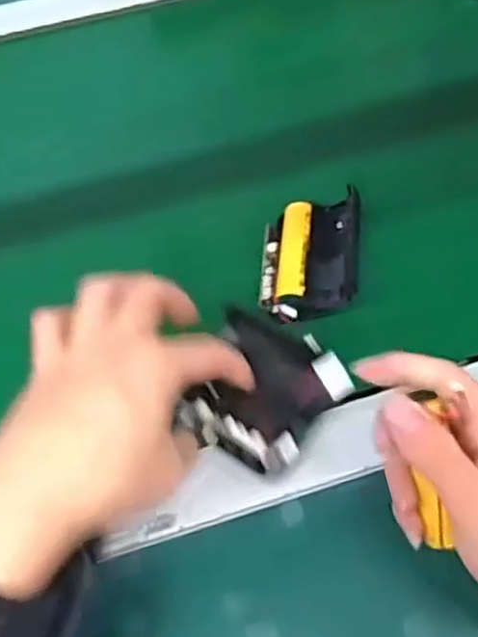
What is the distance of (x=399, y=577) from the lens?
1.304 ft

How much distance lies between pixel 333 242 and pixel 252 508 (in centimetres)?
16.8

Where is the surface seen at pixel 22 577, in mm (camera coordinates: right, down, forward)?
(-75, 91, 282)

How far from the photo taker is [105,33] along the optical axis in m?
0.680

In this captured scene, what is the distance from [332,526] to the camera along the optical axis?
40.6 cm

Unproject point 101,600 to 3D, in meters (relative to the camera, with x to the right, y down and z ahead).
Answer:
(-0.067, 0.142, 0.400)

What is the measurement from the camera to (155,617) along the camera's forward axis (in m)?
0.400

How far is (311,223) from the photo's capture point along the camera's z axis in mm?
465

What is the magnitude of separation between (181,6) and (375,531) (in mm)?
516

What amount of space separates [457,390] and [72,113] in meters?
0.551

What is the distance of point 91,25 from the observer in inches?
26.51

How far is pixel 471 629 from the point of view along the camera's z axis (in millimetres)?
385

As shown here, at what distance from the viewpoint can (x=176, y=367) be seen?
0.329 meters

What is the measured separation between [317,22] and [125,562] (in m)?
0.515

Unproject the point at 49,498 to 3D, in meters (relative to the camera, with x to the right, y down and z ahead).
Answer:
(-0.069, 0.066, 0.292)

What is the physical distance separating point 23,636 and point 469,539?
174 millimetres

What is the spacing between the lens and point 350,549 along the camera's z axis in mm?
404
